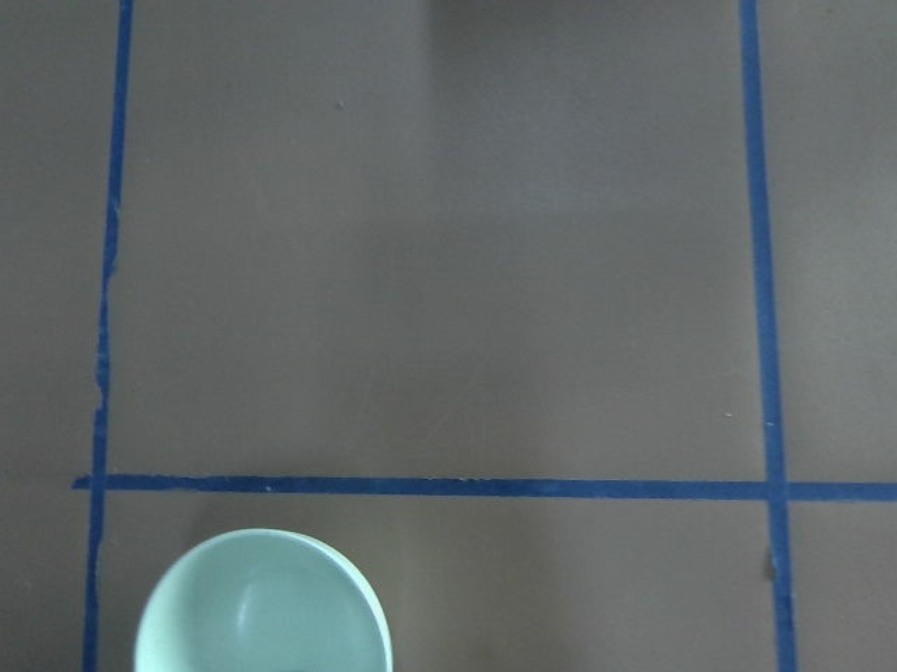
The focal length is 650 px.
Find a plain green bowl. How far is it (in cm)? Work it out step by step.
Position in the image: (257, 601)
Endpoints: (149, 600), (377, 600)
Apparent size = 377 - 149 = 228 px
True size ≈ 12.3 cm
Depth = focal length × true size / apparent size = 650 × 12.3 / 228 = 35.1 cm
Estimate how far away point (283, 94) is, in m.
0.419
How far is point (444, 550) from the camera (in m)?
0.375
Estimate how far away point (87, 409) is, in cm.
41.6
